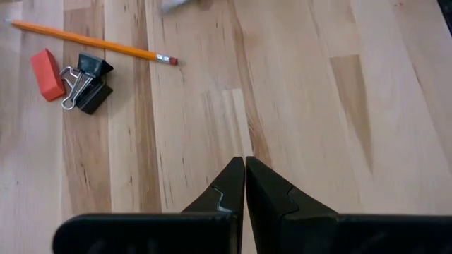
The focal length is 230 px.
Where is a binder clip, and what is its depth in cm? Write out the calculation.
Position in the image: (90, 92)
Edges: (84, 111), (87, 53)
Apparent size = √((87 - 84)² + (111 - 53)²) = 58 px
Actual size ≈ 5.3 cm
Distance from the camera = focal length × actual size / apparent size = 230 × 5.3 / 58 = 21.0 cm
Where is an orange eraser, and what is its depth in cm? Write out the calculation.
Position in the image: (44, 64)
Edges: (36, 78), (59, 71)
Apparent size = √((59 - 36)² + (78 - 71)²) = 24 px
Actual size ≈ 2.1 cm
Distance from the camera = focal length × actual size / apparent size = 230 × 2.1 / 24 = 20.1 cm
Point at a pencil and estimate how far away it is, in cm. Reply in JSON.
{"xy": [44, 30], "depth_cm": 22.2}
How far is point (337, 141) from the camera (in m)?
0.199
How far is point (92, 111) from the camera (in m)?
0.205
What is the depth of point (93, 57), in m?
0.202
